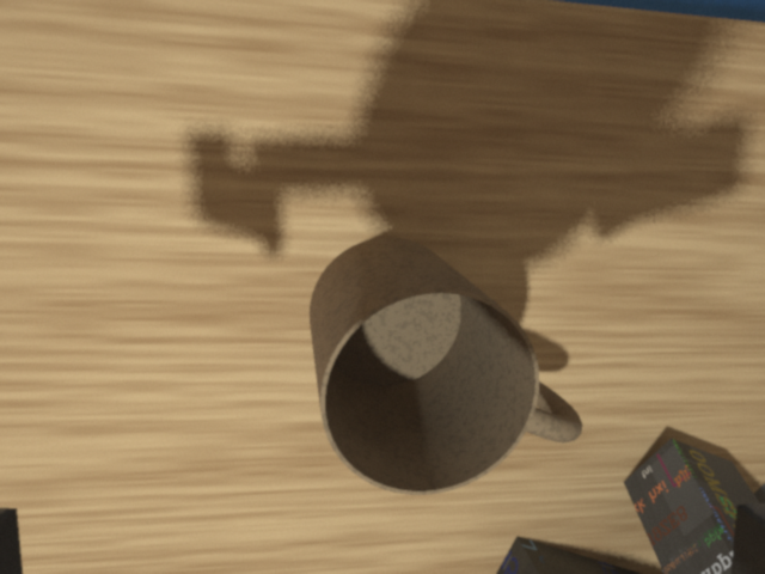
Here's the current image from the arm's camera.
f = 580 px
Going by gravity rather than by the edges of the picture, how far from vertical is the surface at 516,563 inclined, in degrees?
0

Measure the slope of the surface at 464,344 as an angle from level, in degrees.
90

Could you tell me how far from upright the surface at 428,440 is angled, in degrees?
0

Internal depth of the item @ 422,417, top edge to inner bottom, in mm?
82

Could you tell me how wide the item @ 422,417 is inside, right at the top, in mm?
70

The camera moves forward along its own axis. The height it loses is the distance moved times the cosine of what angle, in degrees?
18

